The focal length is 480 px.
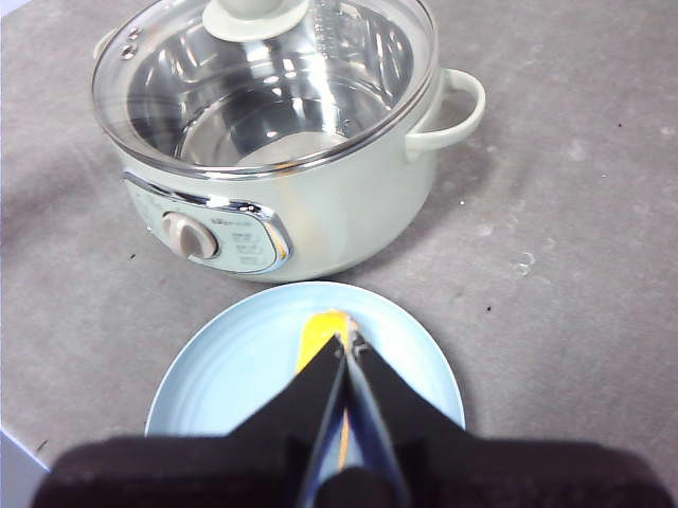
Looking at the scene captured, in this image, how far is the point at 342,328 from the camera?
0.331 metres

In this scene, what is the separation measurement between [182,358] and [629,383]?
30.1 cm

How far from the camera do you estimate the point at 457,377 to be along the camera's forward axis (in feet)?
1.081

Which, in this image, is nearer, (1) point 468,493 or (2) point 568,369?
(1) point 468,493

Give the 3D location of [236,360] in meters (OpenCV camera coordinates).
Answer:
(-0.080, 0.078, 0.345)

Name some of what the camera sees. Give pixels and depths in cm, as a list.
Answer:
- corn (316,330): 33.7 cm
- plate (232,372): 34.1 cm
- steamer (318,202): 29.5 cm

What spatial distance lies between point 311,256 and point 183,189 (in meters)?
0.095

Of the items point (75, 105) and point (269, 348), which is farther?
point (75, 105)

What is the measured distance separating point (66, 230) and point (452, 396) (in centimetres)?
36.7

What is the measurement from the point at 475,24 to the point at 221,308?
17.01 inches

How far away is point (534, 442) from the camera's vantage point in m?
0.059

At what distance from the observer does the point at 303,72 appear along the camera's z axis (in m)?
0.433

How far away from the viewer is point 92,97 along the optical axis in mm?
327

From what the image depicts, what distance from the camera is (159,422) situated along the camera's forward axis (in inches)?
12.41

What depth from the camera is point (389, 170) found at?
1.001ft

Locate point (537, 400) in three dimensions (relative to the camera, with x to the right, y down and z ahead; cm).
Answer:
(12.5, 9.7, 31.5)

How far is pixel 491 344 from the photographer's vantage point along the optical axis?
1.114ft

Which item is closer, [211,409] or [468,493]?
[468,493]
